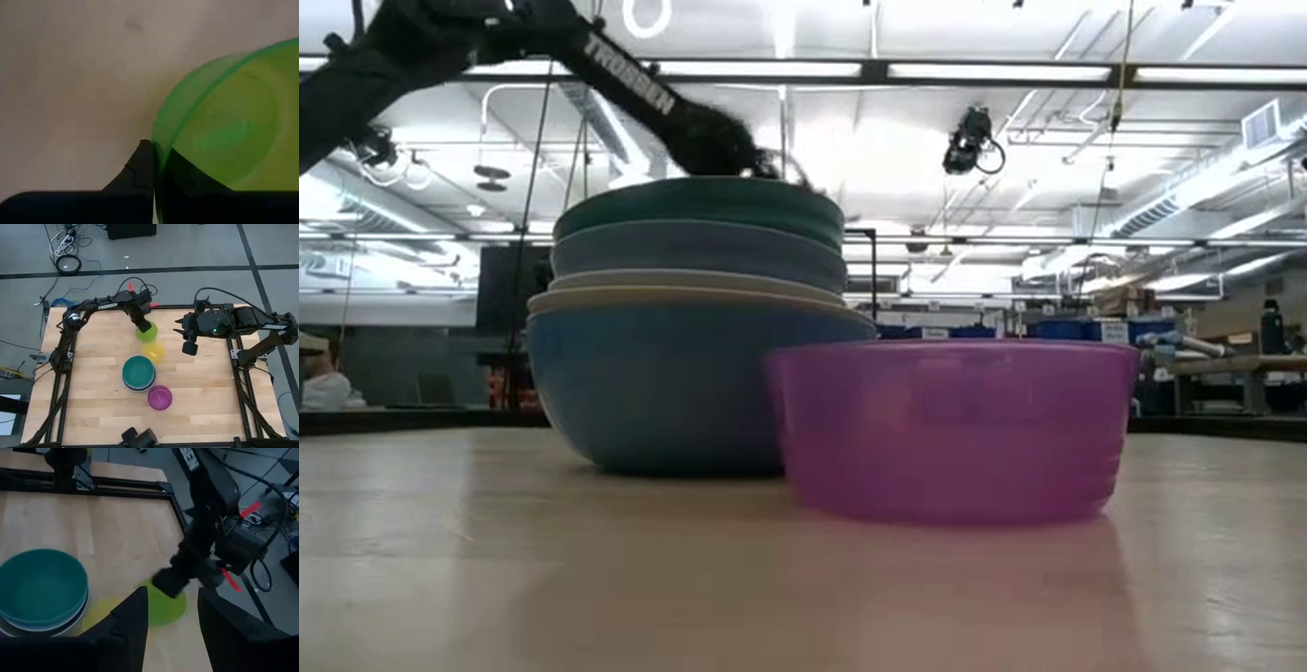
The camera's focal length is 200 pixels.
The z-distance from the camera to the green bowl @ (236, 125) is 14.5 cm.
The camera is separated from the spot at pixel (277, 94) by 14.0 cm.
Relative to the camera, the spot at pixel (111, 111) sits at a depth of 13.6 cm.
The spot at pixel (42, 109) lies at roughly 12.4 cm from the camera.
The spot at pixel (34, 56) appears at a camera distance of 11.9 cm.
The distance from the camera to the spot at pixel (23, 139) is 12.4 cm.
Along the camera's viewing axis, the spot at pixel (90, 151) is 13.6 cm out.
